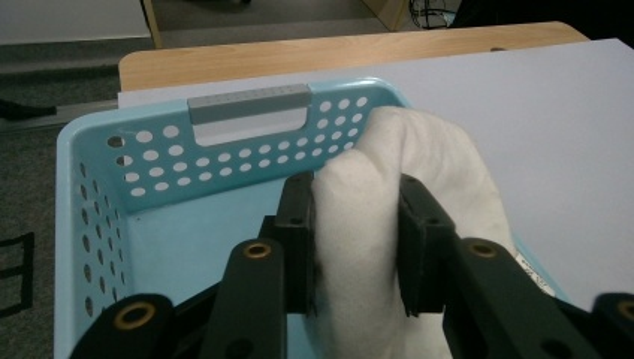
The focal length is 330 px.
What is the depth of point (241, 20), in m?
1.522
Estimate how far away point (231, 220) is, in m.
0.243
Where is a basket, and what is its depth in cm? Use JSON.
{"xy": [166, 198], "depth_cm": 23.6}
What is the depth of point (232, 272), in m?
0.064
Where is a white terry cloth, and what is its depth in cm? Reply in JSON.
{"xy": [414, 145], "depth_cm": 12.4}
